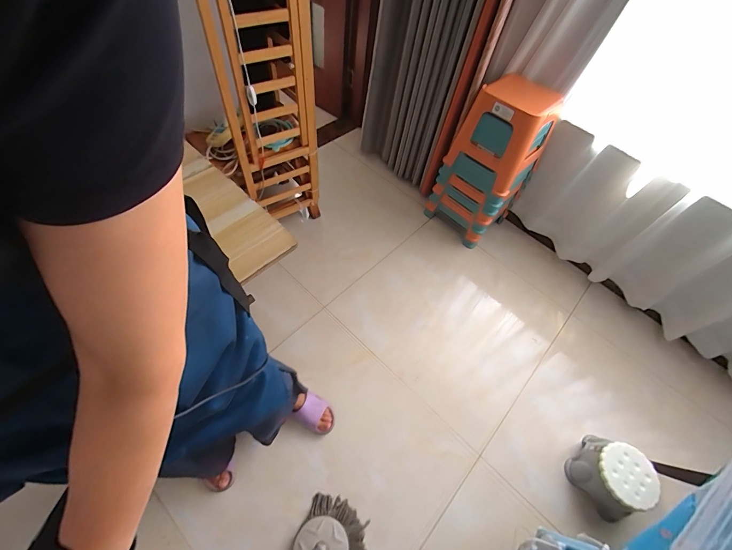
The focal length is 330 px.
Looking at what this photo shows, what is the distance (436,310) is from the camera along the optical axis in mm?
1374

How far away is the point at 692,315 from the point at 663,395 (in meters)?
0.322

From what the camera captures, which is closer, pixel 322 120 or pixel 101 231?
pixel 101 231

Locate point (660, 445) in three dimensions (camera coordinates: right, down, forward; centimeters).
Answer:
(142.6, 82.6, 159.7)

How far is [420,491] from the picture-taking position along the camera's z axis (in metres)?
1.014

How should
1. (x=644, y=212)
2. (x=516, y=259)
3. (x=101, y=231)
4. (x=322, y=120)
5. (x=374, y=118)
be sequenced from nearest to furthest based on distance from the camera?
1. (x=101, y=231)
2. (x=644, y=212)
3. (x=516, y=259)
4. (x=374, y=118)
5. (x=322, y=120)

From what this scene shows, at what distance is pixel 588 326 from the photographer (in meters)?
1.347

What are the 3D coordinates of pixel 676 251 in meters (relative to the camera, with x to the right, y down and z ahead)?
(1.117, -0.085, 1.187)

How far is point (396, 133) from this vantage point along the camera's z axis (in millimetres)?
1660

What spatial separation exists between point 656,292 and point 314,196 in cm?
144.7

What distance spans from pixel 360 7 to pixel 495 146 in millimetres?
975

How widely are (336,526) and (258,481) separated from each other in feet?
0.866

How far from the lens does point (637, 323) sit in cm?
134.6

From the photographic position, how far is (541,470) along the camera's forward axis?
3.576 ft

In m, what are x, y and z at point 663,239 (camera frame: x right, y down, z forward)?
(1.078, -0.127, 1.194)

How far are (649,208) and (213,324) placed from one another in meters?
1.421

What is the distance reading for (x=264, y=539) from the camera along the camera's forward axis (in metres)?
0.945

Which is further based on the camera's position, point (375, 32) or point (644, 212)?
point (375, 32)

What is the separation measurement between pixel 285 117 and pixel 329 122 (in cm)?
69.8

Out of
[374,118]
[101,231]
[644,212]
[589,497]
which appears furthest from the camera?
[374,118]

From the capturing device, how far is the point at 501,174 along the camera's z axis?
4.011ft

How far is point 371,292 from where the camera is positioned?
4.509 ft

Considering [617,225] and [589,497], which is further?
[617,225]
